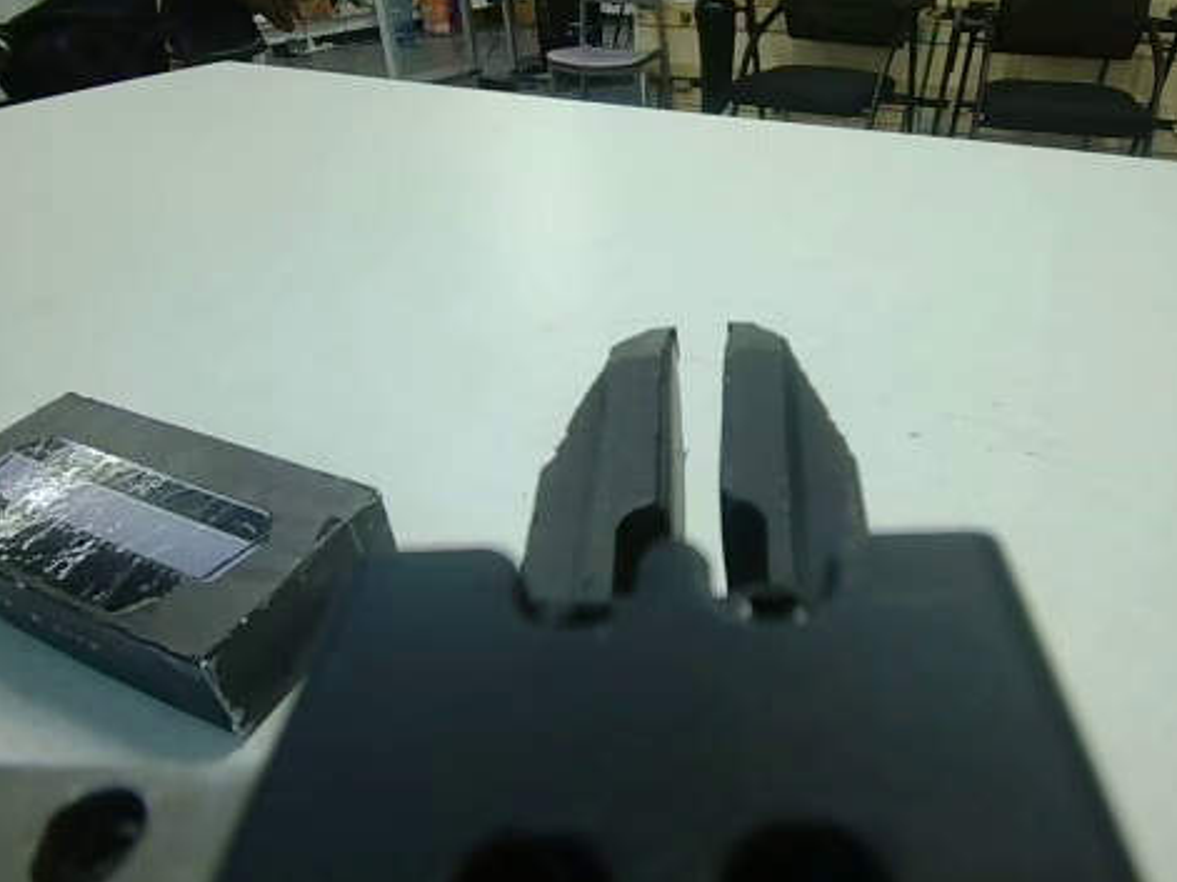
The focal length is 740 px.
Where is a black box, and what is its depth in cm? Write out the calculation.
Position in the image: (181, 558)
Opposite edges: (76, 656), (184, 431)
Apparent size = sqrt((184 - 76)^2 + (656 - 431)^2) = 250 px
Real size ≈ 6.5 cm
Depth = focal length * real size / apparent size = 740 * 6.5 / 250 = 19.2 cm
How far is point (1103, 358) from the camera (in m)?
0.309
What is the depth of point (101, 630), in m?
0.164
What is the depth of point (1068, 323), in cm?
33.6
